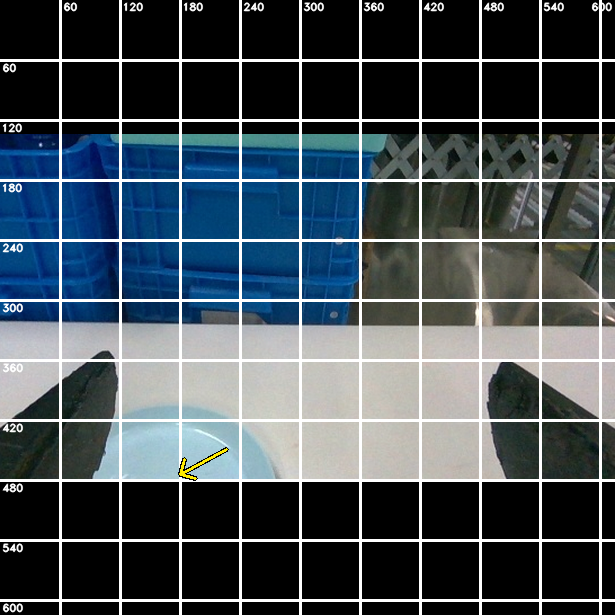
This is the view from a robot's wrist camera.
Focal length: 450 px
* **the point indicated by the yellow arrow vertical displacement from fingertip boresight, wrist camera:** 25.9 cm down
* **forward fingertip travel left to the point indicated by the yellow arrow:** 15.5 cm
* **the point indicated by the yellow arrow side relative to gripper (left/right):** left
